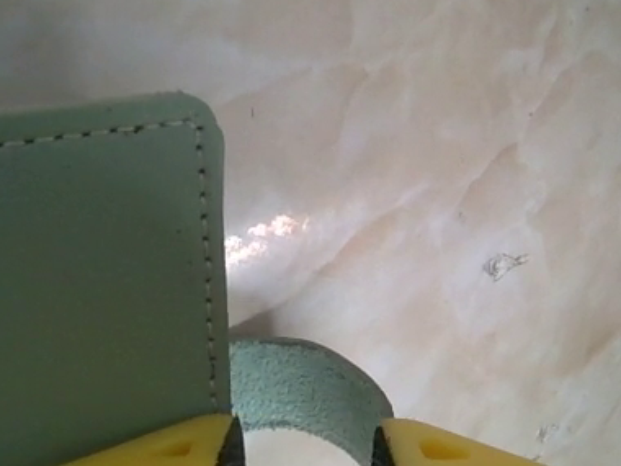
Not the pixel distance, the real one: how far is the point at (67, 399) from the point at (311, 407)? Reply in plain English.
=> roughly 60 millimeters
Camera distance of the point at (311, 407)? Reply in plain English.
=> 125 millimeters.
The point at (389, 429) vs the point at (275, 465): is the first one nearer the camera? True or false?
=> True.
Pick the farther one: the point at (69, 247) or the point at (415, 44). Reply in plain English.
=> The farther one is the point at (415, 44).
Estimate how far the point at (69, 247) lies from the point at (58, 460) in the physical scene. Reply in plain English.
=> About 26 millimeters.
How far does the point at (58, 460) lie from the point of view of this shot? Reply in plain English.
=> Roughly 75 millimeters.
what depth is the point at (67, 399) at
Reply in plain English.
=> I'd say 74 millimeters.
